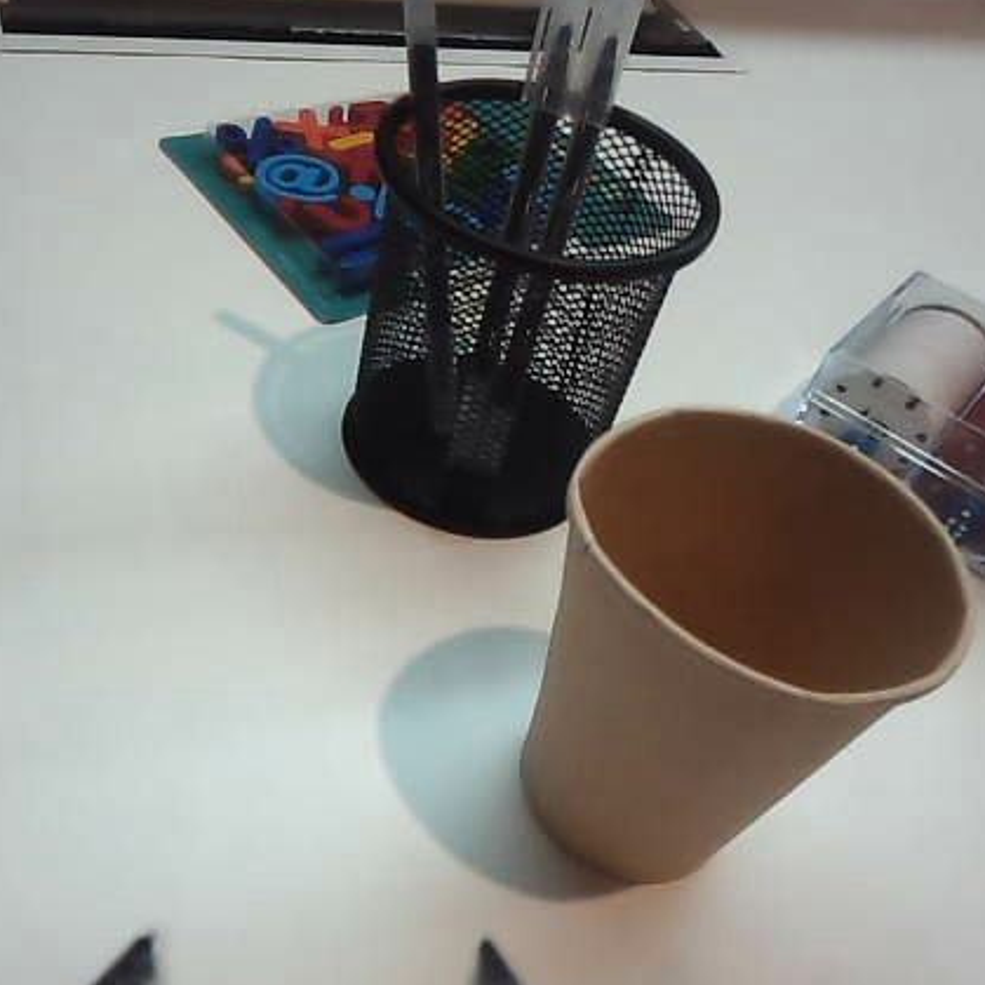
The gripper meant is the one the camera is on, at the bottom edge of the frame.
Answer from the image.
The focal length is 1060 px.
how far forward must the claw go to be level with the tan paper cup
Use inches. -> 5.8 inches
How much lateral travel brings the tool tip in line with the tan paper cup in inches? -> right by 3.4 inches
